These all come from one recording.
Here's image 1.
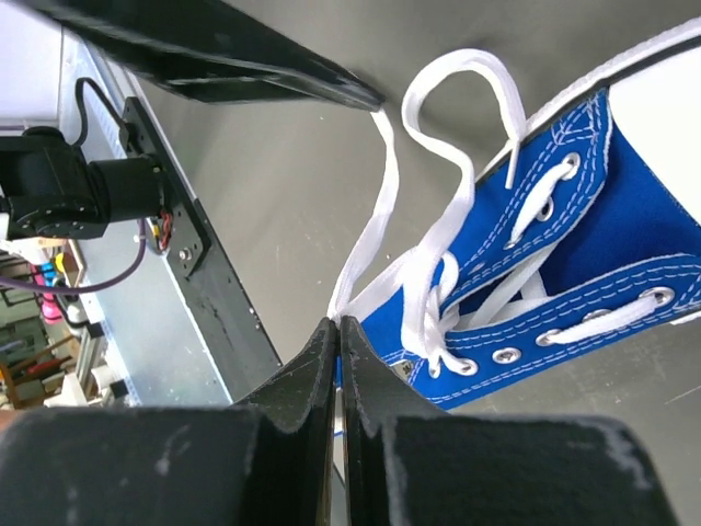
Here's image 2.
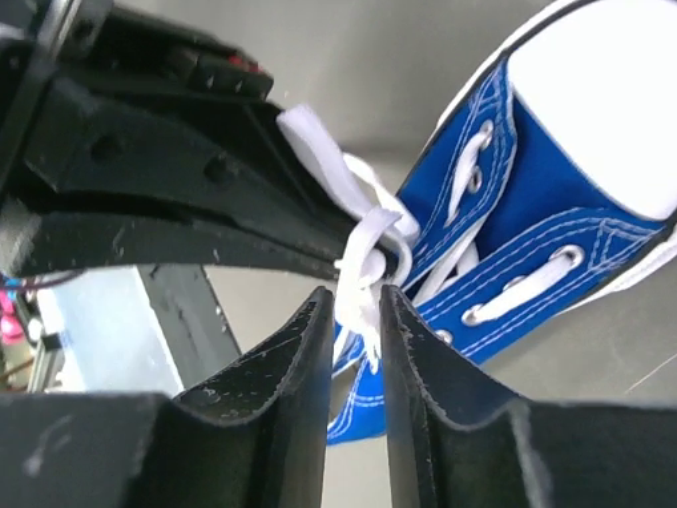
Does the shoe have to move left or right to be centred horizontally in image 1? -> Left.
